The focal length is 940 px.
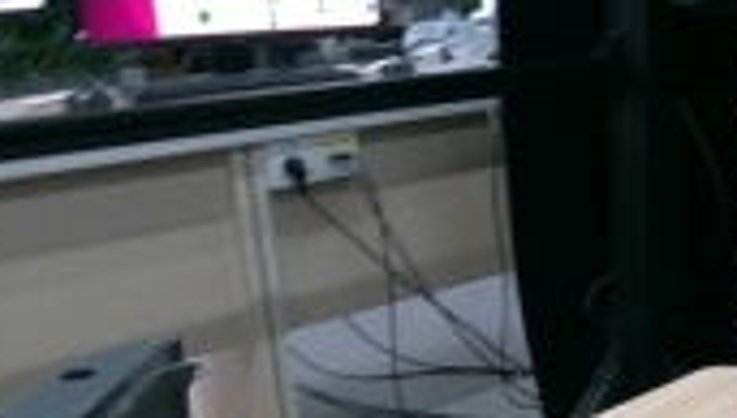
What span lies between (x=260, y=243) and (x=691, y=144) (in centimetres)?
75.5

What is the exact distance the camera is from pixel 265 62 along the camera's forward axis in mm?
2099

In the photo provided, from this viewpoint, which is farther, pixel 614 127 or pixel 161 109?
pixel 614 127

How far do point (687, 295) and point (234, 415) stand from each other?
0.962 meters

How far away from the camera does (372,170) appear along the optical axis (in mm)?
1761

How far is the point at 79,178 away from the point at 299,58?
76.0 cm

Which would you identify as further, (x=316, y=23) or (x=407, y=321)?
(x=407, y=321)

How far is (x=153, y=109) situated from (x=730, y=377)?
704 millimetres

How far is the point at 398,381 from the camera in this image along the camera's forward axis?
2254mm

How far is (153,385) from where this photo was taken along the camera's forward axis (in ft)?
0.281

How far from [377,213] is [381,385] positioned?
0.660 meters

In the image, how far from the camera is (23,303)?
154.6 centimetres

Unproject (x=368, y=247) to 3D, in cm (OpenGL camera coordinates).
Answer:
(0.6, -7.4, -176.5)

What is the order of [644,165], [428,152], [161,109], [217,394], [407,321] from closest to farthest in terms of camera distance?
1. [161,109]
2. [644,165]
3. [428,152]
4. [217,394]
5. [407,321]

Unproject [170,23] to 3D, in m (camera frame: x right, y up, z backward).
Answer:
(-0.366, 0.350, -1.936)

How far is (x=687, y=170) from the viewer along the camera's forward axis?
54.77 inches

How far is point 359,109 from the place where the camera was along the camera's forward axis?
1.206m

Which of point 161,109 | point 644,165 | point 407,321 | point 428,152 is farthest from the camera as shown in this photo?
point 407,321

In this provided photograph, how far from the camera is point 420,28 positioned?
6.928 ft

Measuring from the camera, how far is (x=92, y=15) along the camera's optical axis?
1.885 m

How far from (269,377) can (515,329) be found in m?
0.495

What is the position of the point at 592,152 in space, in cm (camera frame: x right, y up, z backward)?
(35.1, 8.9, -144.2)
